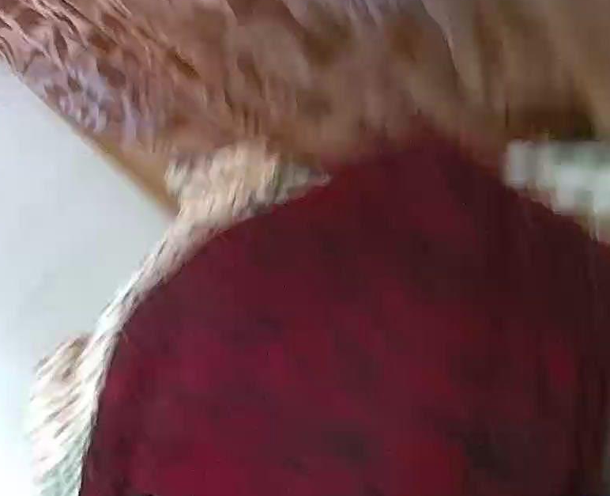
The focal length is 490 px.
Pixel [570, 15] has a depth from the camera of 20.9cm.
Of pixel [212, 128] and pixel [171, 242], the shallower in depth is pixel [212, 128].
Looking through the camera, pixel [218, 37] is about 41.1cm away.
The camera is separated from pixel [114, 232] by 171.9cm.
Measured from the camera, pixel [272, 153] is 59.6cm away.
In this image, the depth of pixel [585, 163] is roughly 27.1cm.
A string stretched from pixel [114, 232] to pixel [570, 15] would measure 172.5cm.
